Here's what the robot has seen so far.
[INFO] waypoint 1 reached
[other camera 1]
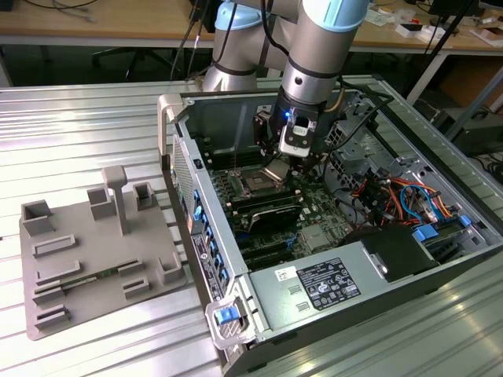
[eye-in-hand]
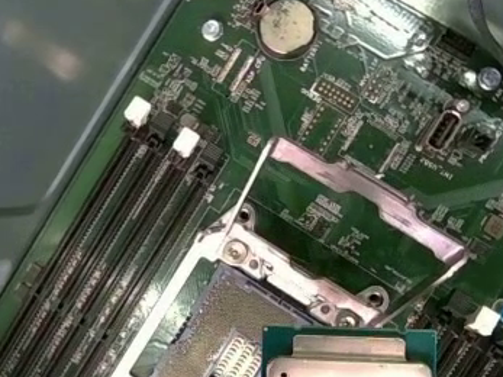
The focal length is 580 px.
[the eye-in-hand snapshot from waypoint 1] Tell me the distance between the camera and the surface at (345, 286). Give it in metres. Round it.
0.21 meters
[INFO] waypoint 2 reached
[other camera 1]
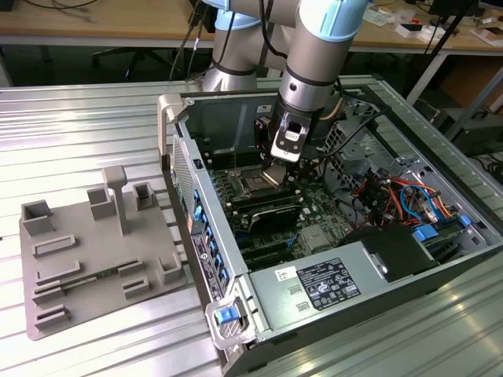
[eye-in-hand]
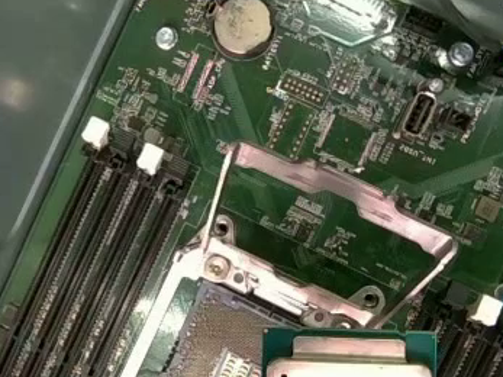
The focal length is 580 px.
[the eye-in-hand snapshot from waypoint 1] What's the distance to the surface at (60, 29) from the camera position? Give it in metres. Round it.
0.15 meters
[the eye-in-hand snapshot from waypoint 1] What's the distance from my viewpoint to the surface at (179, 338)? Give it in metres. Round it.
0.21 meters
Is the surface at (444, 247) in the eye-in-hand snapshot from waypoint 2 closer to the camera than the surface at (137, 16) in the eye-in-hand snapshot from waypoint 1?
yes
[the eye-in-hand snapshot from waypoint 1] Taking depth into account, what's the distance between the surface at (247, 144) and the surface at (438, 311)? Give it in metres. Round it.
0.09 meters
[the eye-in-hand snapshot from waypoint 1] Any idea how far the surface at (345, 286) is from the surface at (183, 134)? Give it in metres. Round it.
0.08 meters
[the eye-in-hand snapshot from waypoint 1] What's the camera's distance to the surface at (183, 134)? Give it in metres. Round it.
0.20 meters
